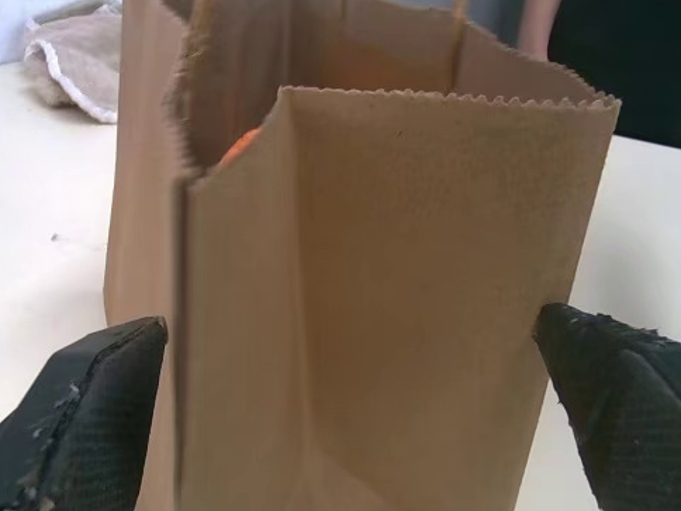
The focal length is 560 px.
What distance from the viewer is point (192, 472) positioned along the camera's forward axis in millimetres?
92

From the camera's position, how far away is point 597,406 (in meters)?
0.082

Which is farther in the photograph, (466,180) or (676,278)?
(676,278)

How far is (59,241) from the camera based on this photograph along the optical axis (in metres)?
0.318

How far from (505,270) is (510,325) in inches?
0.45

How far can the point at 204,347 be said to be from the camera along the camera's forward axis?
87 mm

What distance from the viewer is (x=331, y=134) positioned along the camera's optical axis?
0.102 meters

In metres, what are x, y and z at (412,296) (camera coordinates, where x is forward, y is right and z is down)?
(0.117, 0.015, 0.009)

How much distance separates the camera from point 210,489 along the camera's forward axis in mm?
98

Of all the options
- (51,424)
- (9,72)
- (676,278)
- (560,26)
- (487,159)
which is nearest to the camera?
(51,424)

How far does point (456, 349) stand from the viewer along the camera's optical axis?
0.117m

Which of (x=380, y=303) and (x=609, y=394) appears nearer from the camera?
(x=609, y=394)

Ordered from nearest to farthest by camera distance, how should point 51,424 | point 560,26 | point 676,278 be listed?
point 51,424 < point 676,278 < point 560,26

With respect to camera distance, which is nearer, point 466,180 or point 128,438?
point 128,438

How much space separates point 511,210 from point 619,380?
0.126ft

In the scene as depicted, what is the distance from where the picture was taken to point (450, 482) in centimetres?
13.3

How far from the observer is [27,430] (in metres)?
0.060

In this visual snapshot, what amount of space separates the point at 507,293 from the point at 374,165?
3.6 centimetres

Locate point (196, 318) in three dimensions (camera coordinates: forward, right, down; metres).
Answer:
(0.085, -0.022, 0.010)

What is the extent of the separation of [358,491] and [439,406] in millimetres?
43

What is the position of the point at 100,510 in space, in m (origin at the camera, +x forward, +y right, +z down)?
(0.066, -0.030, 0.032)

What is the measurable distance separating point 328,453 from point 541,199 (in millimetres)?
88
